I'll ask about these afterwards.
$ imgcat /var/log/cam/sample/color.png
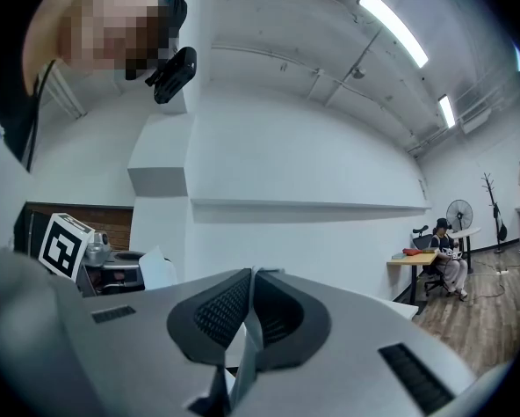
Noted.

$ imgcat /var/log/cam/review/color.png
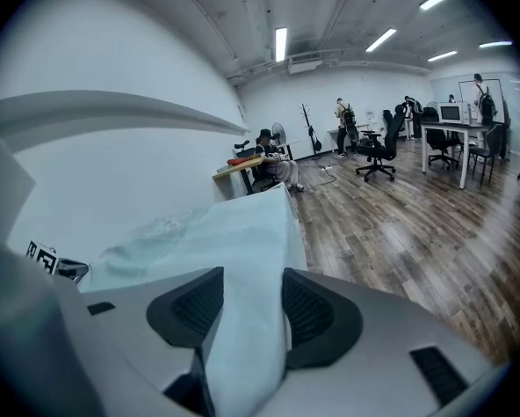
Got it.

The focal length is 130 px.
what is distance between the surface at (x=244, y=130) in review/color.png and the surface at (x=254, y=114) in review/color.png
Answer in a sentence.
I'd say 945 mm.
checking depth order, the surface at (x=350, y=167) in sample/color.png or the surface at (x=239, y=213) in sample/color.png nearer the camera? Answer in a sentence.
The surface at (x=239, y=213) in sample/color.png is closer to the camera.
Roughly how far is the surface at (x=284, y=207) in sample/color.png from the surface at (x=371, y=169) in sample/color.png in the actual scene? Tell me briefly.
roughly 1413 mm
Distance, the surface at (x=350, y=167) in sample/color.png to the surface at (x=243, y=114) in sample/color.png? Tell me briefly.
approx 1291 mm
